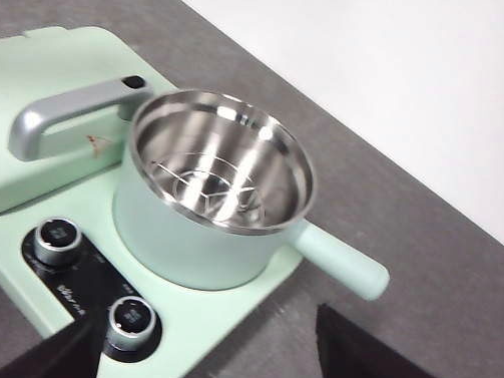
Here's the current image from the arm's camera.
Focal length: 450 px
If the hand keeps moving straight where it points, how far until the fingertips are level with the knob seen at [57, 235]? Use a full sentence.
Only counting the approach direction, the knob seen at [57, 235] is forward of the fingertip plane by 20.8cm.
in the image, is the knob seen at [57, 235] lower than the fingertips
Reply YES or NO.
NO.
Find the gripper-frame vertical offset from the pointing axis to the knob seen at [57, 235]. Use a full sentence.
For the arm to point straight at the knob seen at [57, 235], its up/down shift in the gripper's own frame is 6.7cm down.
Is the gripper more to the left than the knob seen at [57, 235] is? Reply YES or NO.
NO
